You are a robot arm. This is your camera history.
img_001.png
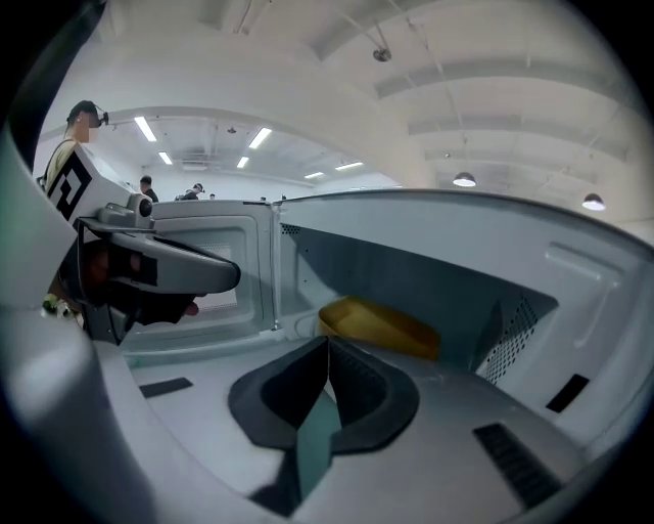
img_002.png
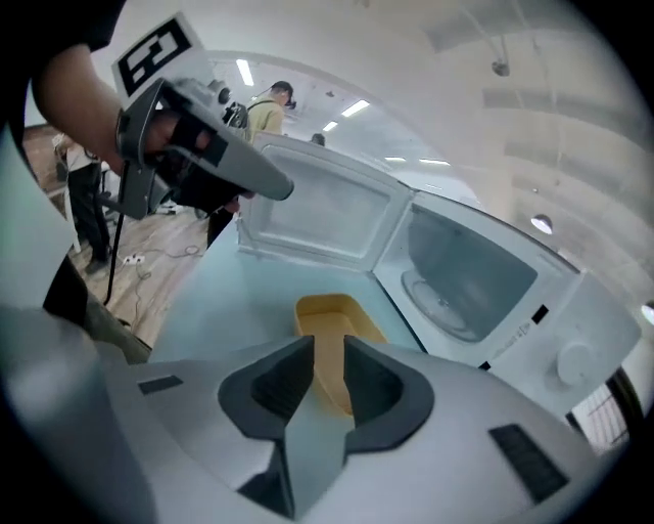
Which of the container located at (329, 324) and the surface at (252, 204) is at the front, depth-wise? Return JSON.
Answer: {"estimate": "container located at (329, 324)"}
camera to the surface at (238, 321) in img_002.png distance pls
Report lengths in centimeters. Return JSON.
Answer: {"estimate_cm": 20.3}
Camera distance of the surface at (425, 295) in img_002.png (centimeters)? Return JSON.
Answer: {"estimate_cm": 34.5}
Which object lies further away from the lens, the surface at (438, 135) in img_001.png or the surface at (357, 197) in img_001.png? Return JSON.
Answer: {"estimate": "surface at (438, 135) in img_001.png"}
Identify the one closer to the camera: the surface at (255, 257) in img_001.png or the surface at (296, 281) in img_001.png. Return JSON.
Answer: {"estimate": "surface at (255, 257) in img_001.png"}
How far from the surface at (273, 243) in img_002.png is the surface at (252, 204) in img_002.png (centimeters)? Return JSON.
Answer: {"estimate_cm": 9.6}
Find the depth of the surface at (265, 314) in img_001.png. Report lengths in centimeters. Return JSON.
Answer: {"estimate_cm": 26.6}
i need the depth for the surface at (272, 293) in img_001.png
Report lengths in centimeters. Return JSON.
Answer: {"estimate_cm": 26.4}
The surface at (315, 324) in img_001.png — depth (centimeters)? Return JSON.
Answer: {"estimate_cm": 26.0}
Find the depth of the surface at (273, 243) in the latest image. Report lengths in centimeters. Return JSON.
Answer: {"estimate_cm": 33.6}
